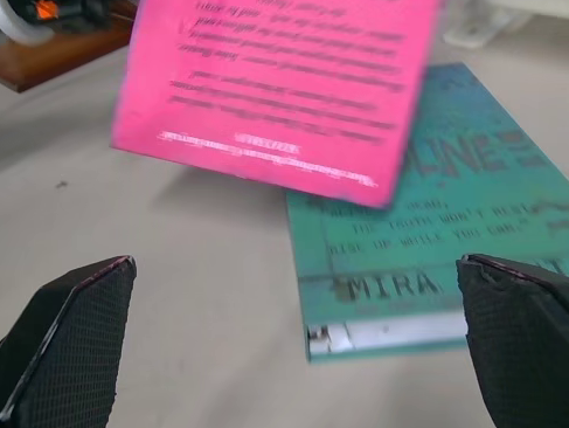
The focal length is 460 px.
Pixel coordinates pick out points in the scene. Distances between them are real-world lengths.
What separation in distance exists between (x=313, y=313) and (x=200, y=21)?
159 mm

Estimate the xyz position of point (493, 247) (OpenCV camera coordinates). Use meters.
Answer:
(0.101, 0.016, 0.231)

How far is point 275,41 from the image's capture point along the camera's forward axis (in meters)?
0.23

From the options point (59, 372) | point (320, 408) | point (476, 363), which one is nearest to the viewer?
point (59, 372)

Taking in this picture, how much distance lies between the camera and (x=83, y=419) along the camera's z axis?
0.231 feet

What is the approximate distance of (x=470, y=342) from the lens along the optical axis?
0.10 metres

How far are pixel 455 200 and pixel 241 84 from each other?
0.424ft

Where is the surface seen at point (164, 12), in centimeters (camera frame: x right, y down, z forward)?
(-6.4, -10.7, 24.0)

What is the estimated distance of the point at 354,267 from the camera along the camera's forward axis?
225 mm

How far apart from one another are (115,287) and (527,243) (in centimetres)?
20.8

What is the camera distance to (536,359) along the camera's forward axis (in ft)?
0.24

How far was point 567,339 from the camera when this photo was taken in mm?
67

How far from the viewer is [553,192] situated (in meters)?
0.26

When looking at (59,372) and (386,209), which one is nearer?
(59,372)

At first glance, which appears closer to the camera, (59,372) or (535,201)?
(59,372)

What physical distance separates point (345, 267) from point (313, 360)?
47mm

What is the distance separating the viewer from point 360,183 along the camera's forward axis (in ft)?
0.76

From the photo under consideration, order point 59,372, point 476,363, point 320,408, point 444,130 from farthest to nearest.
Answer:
point 444,130, point 320,408, point 476,363, point 59,372

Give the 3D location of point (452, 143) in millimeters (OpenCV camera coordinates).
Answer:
(103, -44, 293)

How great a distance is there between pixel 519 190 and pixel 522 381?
207 millimetres

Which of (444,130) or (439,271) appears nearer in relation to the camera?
(439,271)

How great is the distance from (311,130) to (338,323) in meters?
0.09

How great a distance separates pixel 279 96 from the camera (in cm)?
23.3
